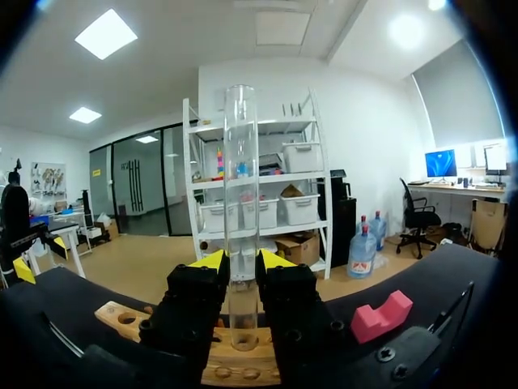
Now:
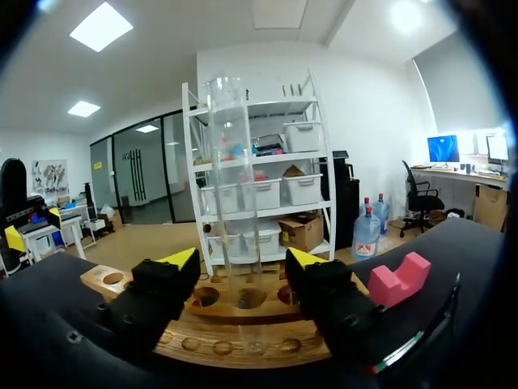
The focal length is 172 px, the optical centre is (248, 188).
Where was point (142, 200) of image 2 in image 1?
[139, 211]
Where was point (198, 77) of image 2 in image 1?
[199, 91]
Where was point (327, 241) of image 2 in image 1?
[323, 259]
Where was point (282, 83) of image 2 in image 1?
[282, 101]
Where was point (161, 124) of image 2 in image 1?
[161, 136]
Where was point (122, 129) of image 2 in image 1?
[122, 138]
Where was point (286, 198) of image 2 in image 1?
[283, 218]
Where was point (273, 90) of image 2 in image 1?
[273, 108]
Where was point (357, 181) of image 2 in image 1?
[354, 200]
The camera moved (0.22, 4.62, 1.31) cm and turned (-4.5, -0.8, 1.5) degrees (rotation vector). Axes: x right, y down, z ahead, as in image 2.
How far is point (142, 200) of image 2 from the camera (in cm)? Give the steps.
Match in image 1: (139, 211)
Lens distortion: too large to triangulate
Depth ≈ 323.9 cm
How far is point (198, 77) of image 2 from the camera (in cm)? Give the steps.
Match in image 1: (199, 91)
Lens distortion: too large to triangulate
Depth ≈ 165.7 cm
